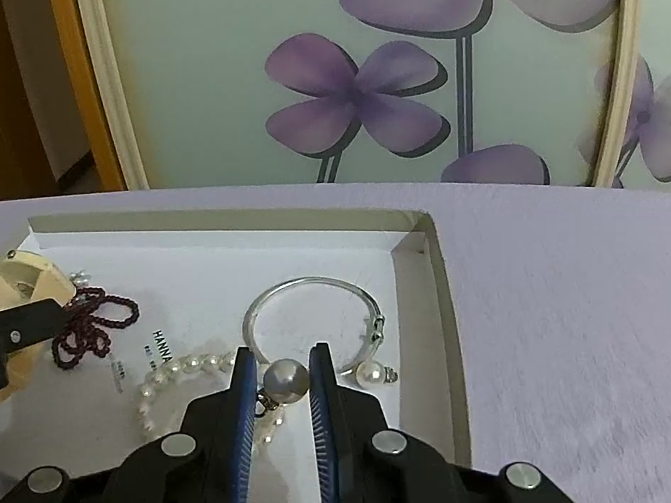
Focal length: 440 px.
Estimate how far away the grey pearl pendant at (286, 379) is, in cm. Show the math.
Actual span ≈ 1.3 cm
Endpoints: (275, 402), (296, 360)
Span in the image = √((296 - 275)² + (402 - 360)²) = 47 px
Distance from the camera = focal length · actual span / span in the image = 440 · 1.3 / 47 = 12.2 cm
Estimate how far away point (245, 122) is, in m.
0.669
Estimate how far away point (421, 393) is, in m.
0.181
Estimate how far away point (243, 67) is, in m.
0.612
